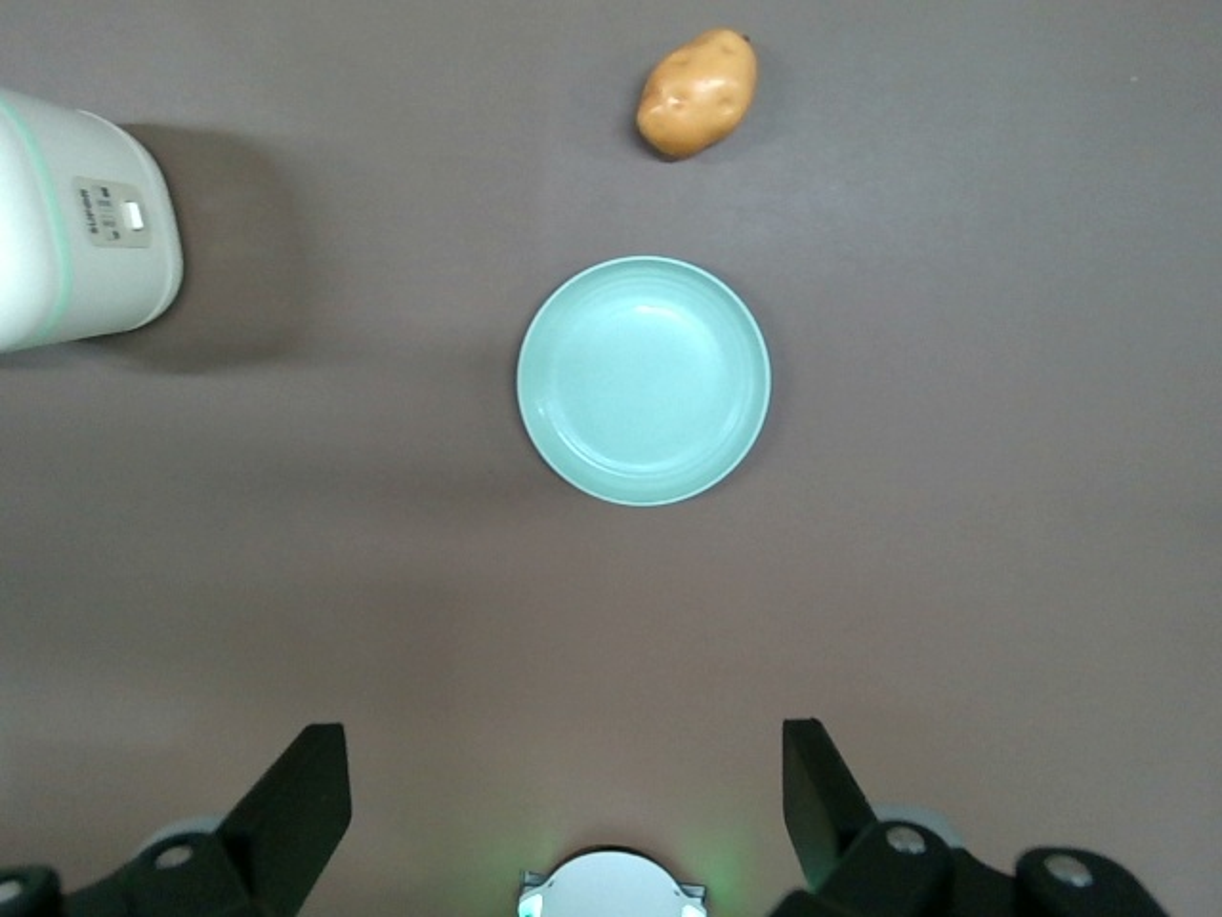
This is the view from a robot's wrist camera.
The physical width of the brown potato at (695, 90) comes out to 92 mm.
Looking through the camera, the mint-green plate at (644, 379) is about 590 mm away.
